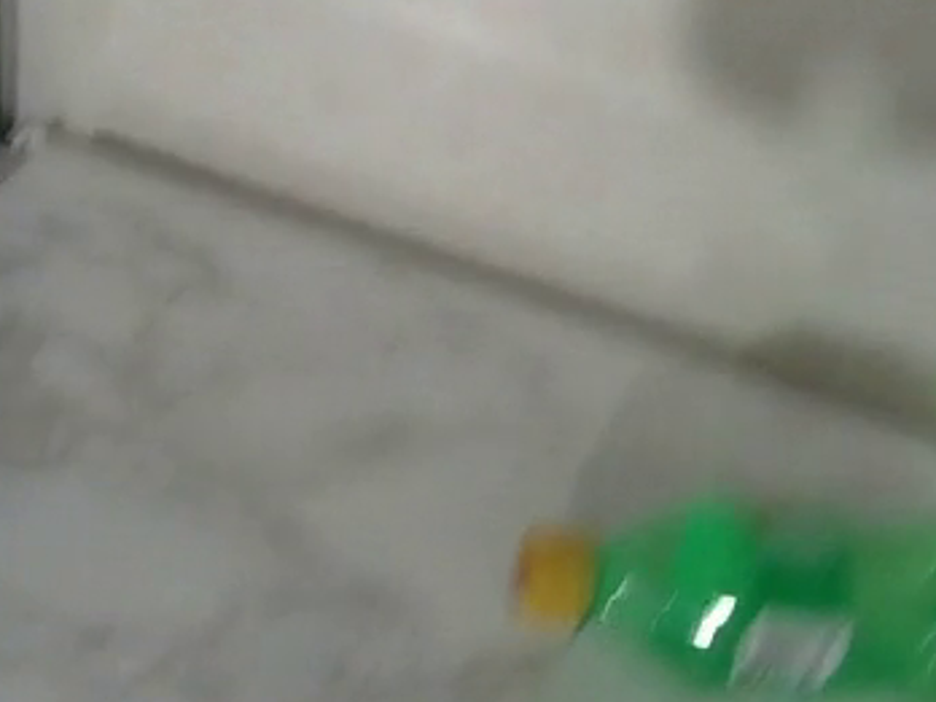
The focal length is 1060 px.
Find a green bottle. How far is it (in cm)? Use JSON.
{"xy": [770, 603], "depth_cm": 31.3}
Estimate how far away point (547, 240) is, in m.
0.516
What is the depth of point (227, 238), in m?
0.486
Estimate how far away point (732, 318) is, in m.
0.511
